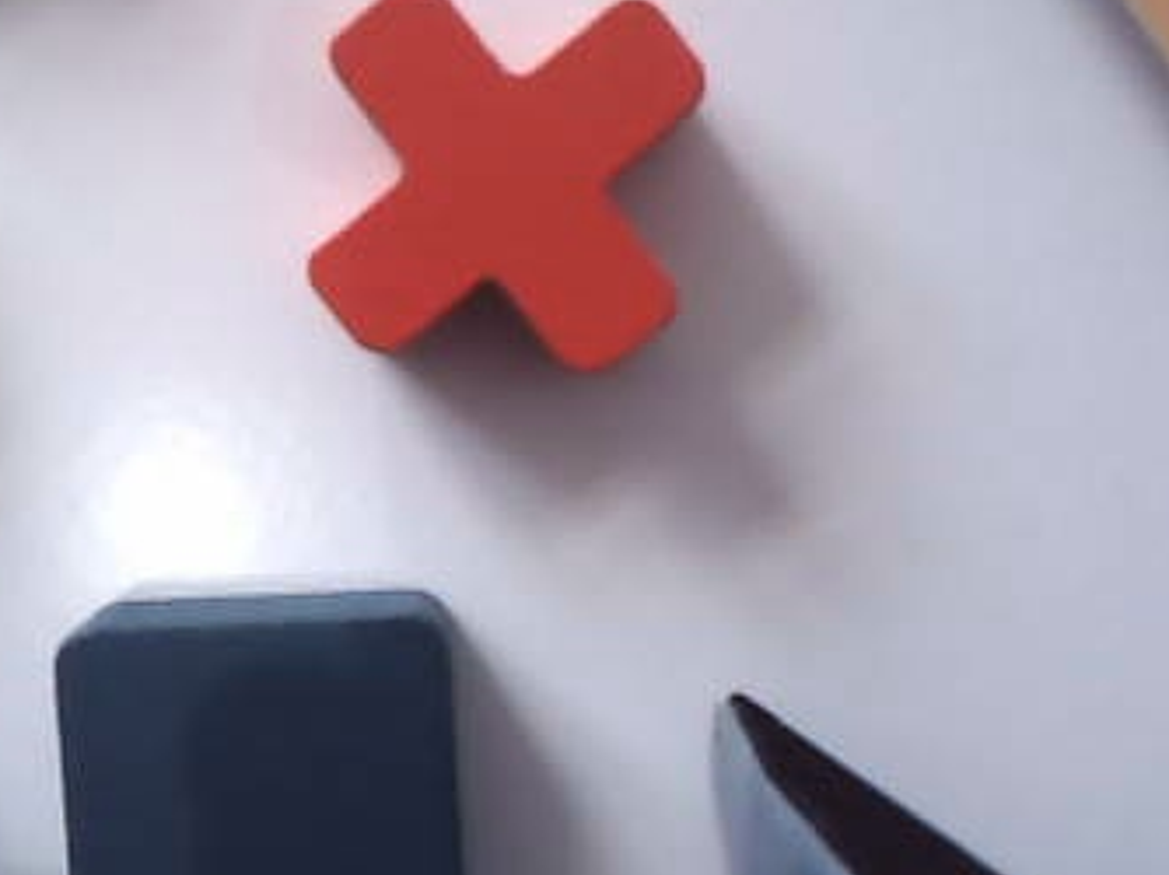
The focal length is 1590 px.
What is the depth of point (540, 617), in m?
0.140
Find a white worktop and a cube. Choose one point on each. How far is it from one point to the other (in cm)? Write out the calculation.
White worktop: pixel (1041, 523), depth: about 13.6 cm
Cube: pixel (260, 792), depth: about 12.9 cm
Gap across the image: about 7.0 cm
Depth gap = 13.6 - 12.9 = 0.7 cm
Straight-line distance = sqrt(gap across the image^2 + depth gap^2) = sqrt(7.0^2 + 0.7^2) = 7.0 cm
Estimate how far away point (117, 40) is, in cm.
13.6
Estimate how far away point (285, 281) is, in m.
0.138
